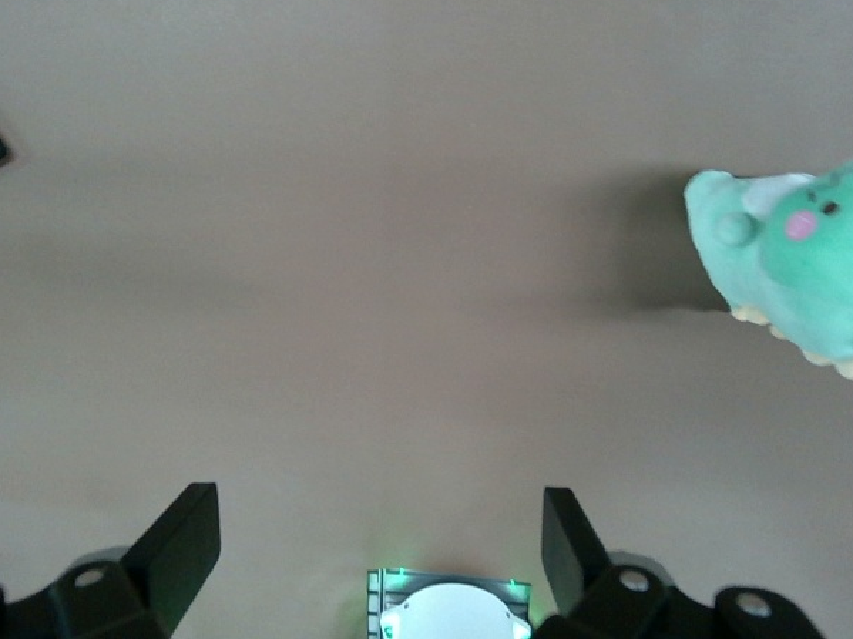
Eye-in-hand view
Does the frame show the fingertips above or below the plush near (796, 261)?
below
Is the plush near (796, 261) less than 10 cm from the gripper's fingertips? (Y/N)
N
